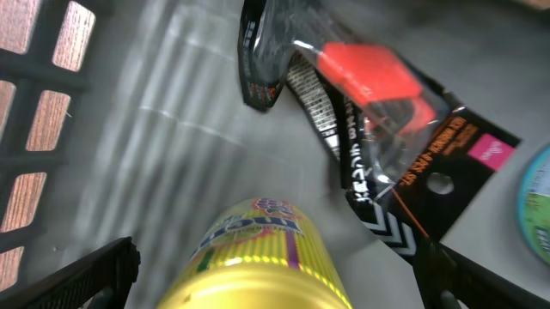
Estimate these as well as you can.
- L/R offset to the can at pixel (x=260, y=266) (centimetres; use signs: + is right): -0.2
